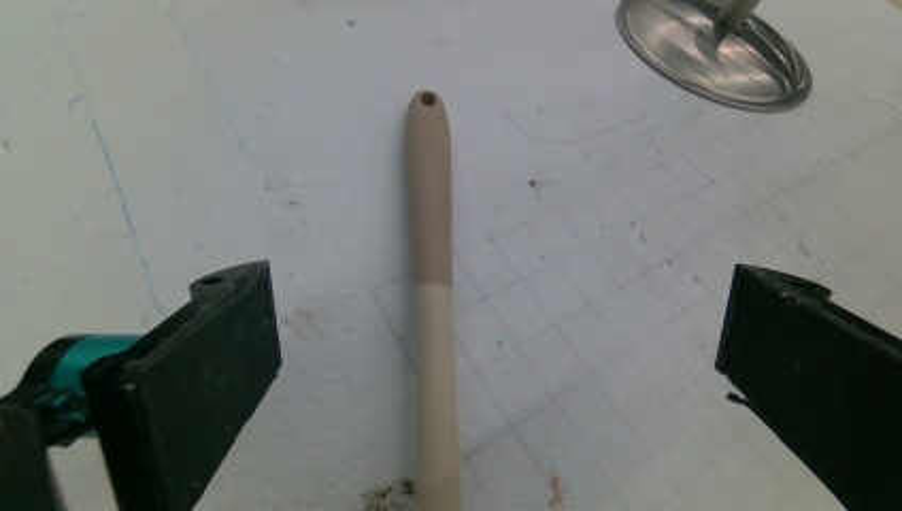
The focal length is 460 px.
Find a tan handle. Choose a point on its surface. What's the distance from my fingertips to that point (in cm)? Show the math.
Where the fingertips would meet: at (490, 285), depth ~ 11.4 cm
Tan handle: at (426, 118), depth ~ 23.2 cm
Forward = object depth - fingertip depth = 23.2 - 11.4 = 11.8 cm
Right of the fingertips ~ -2.2 cm
Down from the fingertips ~ -7.6 cm
Straight-line distance = sqrt(forward**2 + right**2 + down**2) = sqrt(11.8**2 + (-2.2)**2 + (-7.6)**2) = 14.2 cm
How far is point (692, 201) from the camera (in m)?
0.24
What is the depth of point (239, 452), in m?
0.14
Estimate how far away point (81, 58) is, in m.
0.23
